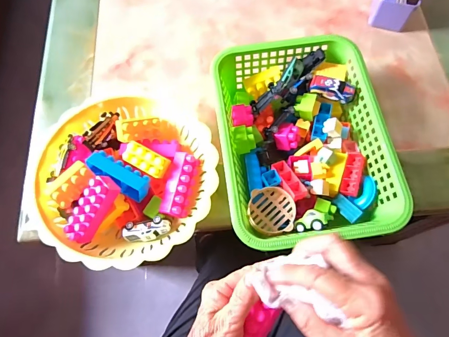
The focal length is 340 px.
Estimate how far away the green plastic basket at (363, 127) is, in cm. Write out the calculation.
Endpoints: (320, 36), (348, 239)
True size ≈ 29.5 cm
Apparent size = √((348 − 320)² + (239 − 36)²) = 205 px
Distance from the camera = focal length × true size / apparent size = 340 × 29.5 / 205 = 48.9 cm
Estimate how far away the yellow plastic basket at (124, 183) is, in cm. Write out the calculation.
Endpoints: (32, 183), (219, 183)
True size ≈ 25.9 cm
Apparent size = 219 − 32 = 187 px
Distance from the camera = focal length × true size / apparent size = 340 × 25.9 / 187 = 47.1 cm
